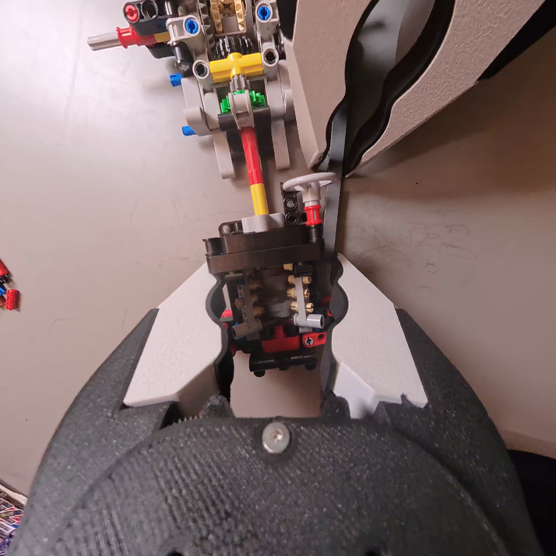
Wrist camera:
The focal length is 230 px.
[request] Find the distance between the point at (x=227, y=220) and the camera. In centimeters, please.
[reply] 15.1
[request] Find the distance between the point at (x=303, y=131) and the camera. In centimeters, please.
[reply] 10.8
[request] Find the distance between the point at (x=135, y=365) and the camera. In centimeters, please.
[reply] 6.9
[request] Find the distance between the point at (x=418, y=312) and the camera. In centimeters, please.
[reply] 16.2
